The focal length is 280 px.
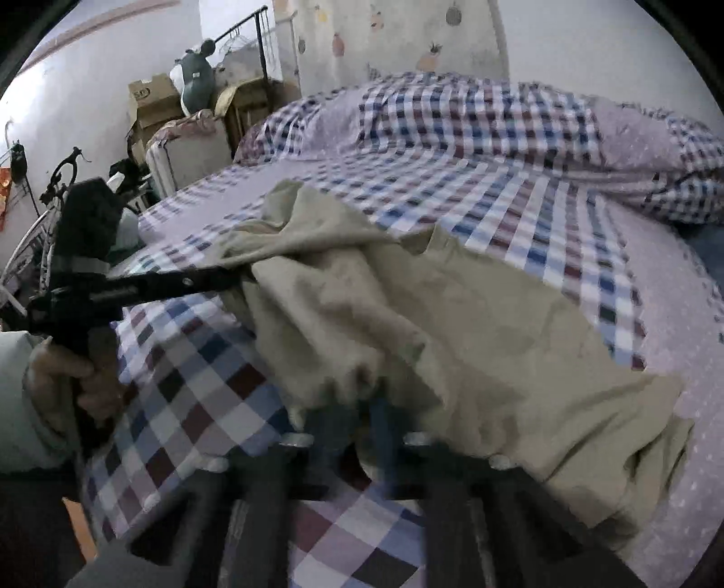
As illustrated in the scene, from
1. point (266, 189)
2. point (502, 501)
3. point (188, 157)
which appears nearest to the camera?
point (502, 501)

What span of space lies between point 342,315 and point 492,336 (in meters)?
0.114

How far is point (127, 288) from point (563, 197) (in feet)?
2.202

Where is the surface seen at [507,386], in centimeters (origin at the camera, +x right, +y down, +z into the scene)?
(9.4, 4.6, 15.2)

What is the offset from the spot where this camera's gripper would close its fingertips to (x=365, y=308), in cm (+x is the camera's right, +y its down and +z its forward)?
(0.3, -3.9, 1.1)

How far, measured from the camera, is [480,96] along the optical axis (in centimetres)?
48.6

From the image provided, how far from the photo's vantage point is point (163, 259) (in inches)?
15.24

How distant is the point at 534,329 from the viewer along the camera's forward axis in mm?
183

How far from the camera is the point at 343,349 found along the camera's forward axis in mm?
131

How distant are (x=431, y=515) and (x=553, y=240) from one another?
1.273 feet

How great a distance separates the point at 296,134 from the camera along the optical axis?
0.801 meters

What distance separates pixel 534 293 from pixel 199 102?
71.21 inches

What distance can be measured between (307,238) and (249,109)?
1.575 meters

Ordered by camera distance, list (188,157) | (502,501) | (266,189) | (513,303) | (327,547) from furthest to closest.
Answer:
1. (188,157)
2. (266,189)
3. (513,303)
4. (327,547)
5. (502,501)

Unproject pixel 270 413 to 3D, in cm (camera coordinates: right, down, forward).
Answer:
(-5.9, 6.8, 17.5)

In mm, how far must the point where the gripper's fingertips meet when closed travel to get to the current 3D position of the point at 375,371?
13

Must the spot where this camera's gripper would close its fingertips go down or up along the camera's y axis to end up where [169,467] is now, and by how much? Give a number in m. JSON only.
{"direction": "down", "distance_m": 0.071}

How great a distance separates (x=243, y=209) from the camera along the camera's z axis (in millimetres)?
534

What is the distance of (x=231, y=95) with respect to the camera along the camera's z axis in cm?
103.8

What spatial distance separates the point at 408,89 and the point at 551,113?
392mm

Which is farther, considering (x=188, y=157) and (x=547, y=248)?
(x=188, y=157)

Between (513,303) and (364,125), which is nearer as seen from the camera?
(513,303)

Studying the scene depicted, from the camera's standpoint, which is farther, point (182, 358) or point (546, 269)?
point (546, 269)

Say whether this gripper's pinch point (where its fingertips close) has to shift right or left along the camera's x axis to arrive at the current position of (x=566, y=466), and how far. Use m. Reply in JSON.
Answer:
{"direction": "right", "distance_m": 0.122}

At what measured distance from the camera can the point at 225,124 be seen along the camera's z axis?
1.153 metres

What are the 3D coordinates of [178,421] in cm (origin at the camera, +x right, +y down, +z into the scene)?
(-13.5, 8.2, 16.9)

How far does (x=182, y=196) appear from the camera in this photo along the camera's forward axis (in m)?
0.760
